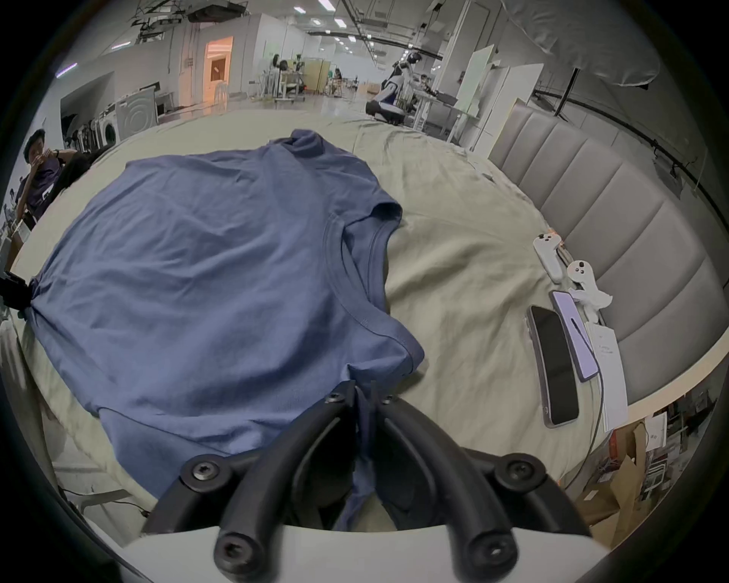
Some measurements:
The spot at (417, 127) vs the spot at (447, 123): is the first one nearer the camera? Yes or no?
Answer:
yes
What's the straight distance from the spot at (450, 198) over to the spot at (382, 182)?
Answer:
13.9 cm
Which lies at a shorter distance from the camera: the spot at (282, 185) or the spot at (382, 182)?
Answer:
the spot at (282, 185)
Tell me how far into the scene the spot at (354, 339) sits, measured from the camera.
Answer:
16.3 cm
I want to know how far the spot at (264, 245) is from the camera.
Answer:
19.9 cm
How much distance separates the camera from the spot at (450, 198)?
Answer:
37.4 cm
